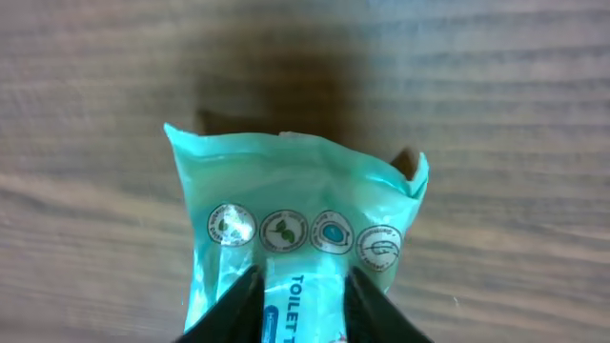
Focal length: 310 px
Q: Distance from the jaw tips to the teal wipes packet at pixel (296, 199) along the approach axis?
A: 0.006 metres
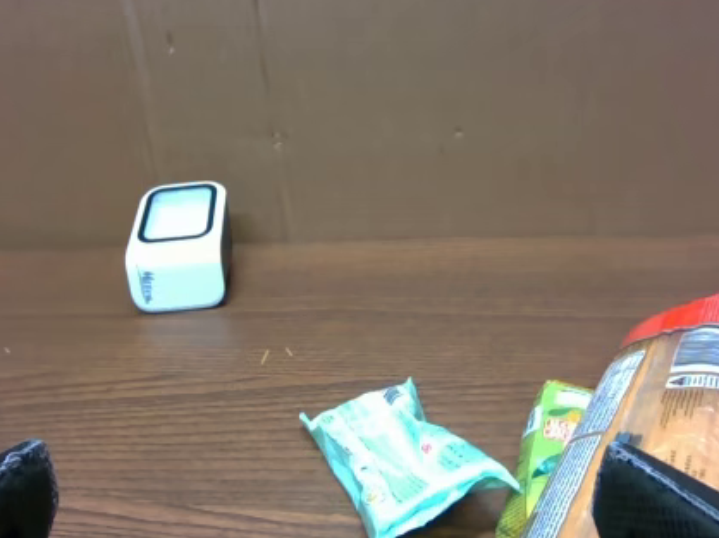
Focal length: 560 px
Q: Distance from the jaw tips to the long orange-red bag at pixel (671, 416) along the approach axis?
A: 0.121 metres
